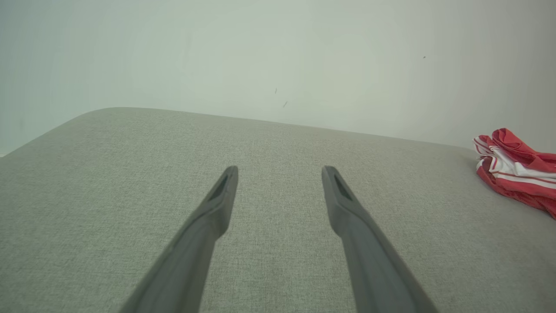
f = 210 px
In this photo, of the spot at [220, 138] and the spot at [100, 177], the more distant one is the spot at [220, 138].
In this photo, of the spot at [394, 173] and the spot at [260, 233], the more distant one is the spot at [394, 173].
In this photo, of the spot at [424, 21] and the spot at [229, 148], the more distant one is the spot at [424, 21].
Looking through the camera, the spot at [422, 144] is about 51 centimetres away.
